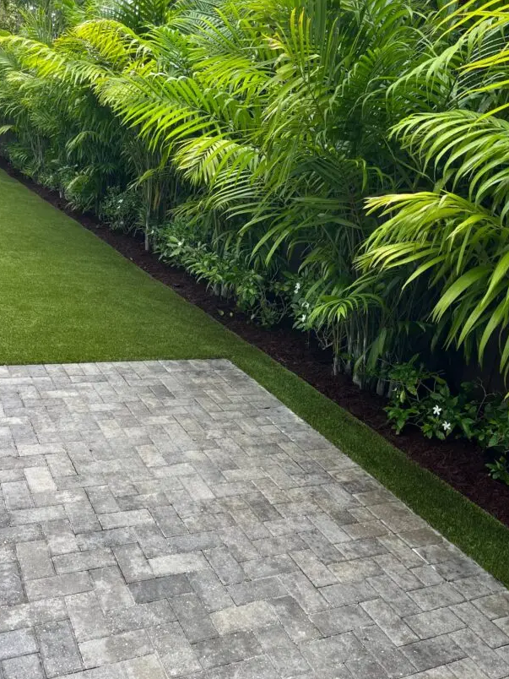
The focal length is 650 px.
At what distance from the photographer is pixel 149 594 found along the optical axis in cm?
214

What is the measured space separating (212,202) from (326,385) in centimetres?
170

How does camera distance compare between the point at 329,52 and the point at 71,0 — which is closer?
the point at 329,52

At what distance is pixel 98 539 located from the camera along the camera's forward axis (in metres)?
2.39

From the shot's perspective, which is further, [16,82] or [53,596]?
[16,82]

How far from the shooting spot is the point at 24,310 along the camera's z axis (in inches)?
186

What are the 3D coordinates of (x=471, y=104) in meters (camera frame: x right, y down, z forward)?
(1.04, -1.12, 3.05)

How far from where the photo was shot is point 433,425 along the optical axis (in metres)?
3.49

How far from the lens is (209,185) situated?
167 inches

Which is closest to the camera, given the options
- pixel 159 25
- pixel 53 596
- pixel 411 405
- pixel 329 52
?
pixel 53 596

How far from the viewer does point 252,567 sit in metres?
2.36

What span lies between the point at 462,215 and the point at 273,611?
5.10 feet

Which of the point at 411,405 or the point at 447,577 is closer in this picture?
the point at 447,577

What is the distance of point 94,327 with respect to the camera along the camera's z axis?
4.66 m

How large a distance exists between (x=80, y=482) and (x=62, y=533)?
1.19ft

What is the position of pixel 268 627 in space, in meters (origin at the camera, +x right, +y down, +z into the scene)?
(0.04, 0.89, 2.08)

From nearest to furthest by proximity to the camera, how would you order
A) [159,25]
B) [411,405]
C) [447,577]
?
[447,577] → [411,405] → [159,25]

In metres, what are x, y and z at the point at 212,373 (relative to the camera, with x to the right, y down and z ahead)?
(-0.27, 0.22, 4.20)

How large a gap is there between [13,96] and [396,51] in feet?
27.5

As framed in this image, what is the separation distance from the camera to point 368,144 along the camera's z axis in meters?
3.28

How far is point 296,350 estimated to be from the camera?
4.81 meters

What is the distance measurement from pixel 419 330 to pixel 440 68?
4.51ft

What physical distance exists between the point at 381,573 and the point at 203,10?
4756mm
